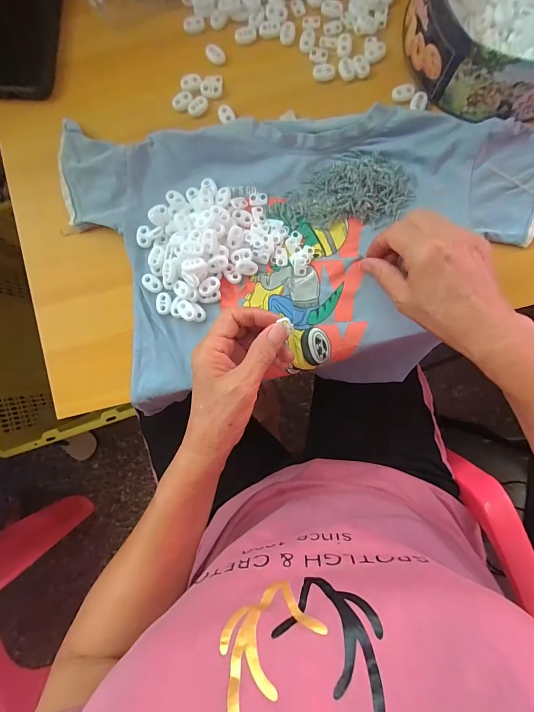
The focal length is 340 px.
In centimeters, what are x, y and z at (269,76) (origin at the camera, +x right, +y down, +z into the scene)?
(0.3, -28.8, 35.6)

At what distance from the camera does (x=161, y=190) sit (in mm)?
357

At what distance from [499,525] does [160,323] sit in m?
0.43

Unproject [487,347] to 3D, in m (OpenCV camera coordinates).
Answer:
(0.169, -0.006, 0.264)

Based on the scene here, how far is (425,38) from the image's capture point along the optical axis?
0.32 meters

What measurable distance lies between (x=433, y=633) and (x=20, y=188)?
0.50 meters

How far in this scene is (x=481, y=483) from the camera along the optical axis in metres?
0.41

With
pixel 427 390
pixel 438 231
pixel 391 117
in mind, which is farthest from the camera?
pixel 427 390

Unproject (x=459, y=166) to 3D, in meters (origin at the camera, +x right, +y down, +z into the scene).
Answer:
(0.192, -0.189, 0.343)

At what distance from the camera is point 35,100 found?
1.178ft

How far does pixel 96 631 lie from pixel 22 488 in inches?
30.34

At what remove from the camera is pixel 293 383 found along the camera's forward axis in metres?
0.88

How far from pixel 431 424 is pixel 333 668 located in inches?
13.87

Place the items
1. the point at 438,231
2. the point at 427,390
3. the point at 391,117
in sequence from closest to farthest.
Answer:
the point at 438,231, the point at 391,117, the point at 427,390

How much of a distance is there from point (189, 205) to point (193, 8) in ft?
0.68

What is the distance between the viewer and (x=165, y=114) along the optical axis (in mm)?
361

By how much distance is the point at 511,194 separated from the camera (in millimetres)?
341

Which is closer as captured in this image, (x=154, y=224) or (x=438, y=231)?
(x=438, y=231)

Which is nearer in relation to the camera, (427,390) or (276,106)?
(276,106)

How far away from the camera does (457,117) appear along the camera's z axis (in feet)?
1.13

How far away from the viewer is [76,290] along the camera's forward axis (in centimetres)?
36.7

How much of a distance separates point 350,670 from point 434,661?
3.8cm

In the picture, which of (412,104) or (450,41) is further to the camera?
(412,104)
